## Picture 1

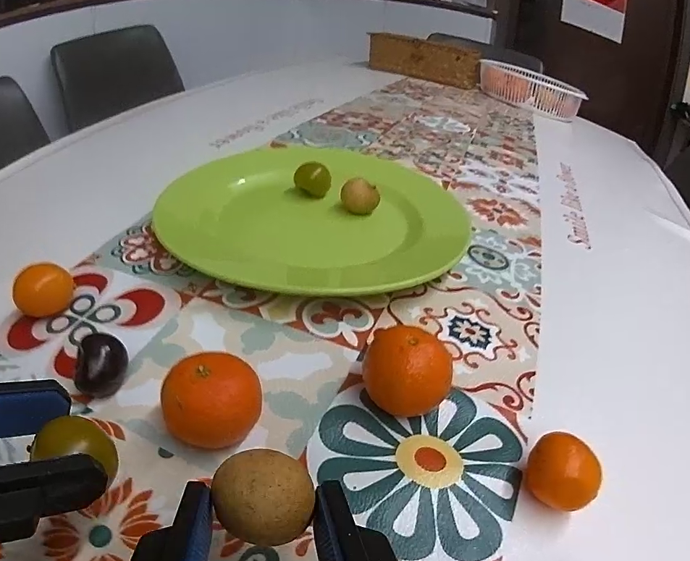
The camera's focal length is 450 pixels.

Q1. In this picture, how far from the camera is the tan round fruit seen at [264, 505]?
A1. Approximately 9.6 cm.

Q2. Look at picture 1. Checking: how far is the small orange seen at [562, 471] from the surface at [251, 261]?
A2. Around 19.6 cm.

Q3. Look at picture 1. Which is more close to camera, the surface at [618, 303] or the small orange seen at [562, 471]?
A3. It's the small orange seen at [562, 471].

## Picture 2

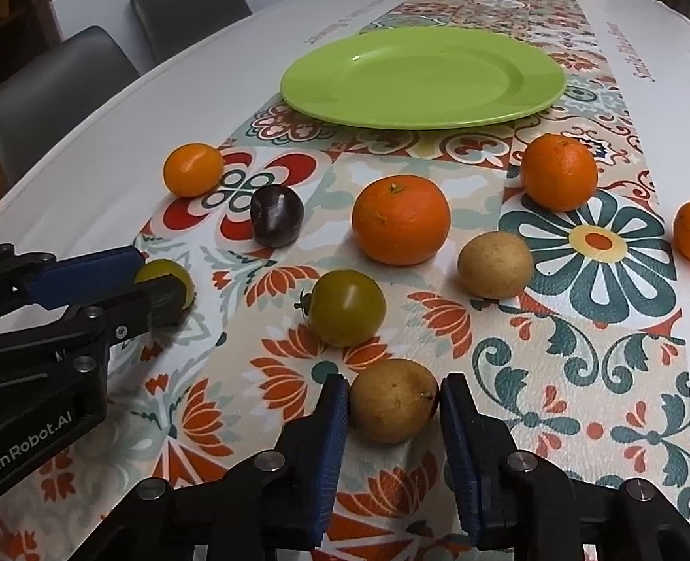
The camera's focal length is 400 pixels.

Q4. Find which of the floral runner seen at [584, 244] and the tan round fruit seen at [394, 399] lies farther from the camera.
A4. Looks like the floral runner.

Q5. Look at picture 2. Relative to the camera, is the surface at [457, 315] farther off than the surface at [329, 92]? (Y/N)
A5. N.

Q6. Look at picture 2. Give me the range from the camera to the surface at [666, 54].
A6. I'd say 33.7 cm.

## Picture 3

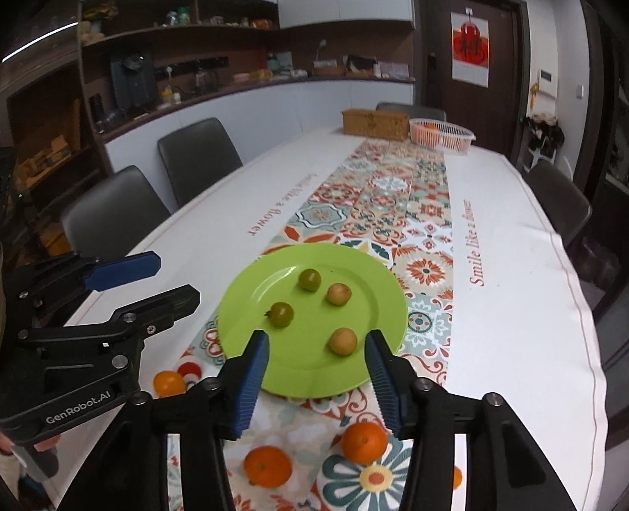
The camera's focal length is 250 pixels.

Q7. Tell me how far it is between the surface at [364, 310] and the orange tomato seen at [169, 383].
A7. It comes to 23.5 cm.

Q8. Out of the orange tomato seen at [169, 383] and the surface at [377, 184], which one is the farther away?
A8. The surface at [377, 184], I'd say.

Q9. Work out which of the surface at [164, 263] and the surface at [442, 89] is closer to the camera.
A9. That's the surface at [164, 263].

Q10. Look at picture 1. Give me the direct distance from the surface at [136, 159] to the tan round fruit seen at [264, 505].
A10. They're about 43.0 cm apart.

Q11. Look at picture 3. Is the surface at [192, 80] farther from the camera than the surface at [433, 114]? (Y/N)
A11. Y.

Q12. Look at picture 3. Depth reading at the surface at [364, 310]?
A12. Its depth is about 28.7 cm.

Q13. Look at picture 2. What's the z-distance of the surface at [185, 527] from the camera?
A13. Its depth is about 6.3 cm.

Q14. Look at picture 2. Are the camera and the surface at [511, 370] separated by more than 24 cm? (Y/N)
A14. N.

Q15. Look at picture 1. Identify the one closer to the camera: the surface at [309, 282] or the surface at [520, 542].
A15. Closer: the surface at [520, 542]

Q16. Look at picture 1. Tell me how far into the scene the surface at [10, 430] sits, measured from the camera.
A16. The depth is 10.2 cm.

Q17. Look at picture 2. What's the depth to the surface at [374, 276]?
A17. I'd say 17.1 cm.

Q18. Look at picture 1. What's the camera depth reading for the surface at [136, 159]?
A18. About 42.8 cm.

